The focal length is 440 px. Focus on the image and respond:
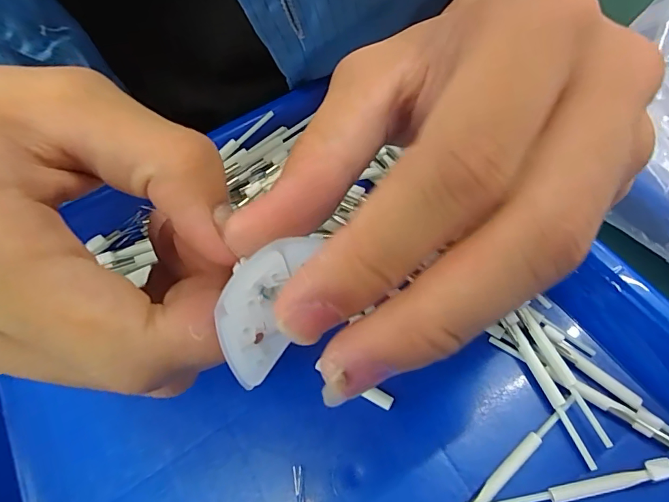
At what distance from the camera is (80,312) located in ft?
0.31

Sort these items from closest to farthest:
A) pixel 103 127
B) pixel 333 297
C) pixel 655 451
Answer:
pixel 333 297
pixel 103 127
pixel 655 451

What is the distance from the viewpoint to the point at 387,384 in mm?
170

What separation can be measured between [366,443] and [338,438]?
0.034 feet

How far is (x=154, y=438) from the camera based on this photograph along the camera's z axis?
0.585 feet

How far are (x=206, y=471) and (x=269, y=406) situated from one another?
0.103 feet

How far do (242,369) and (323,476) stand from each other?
0.08 metres

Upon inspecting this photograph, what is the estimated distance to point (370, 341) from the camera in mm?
85

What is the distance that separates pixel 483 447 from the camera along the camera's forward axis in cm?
15.4

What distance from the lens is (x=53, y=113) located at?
11.5cm

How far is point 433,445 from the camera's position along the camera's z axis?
0.517ft

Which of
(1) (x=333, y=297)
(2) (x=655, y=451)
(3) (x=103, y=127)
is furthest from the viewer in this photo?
(2) (x=655, y=451)

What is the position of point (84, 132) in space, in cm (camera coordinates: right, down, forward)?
(-6.1, -2.9, 11.4)

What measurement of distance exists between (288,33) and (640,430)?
0.20m

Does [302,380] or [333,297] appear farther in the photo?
[302,380]

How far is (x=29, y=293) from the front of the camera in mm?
94

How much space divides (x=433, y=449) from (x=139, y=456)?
11.2 cm

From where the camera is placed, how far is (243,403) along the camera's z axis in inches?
6.95

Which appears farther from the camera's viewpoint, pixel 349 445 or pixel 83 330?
pixel 349 445

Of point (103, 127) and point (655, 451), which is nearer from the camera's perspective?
point (103, 127)

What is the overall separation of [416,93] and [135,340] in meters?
0.09

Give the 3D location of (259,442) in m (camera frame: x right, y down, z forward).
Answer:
(-0.027, 0.073, 0.170)

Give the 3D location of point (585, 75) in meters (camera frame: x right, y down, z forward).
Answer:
(0.051, -0.036, 0.085)
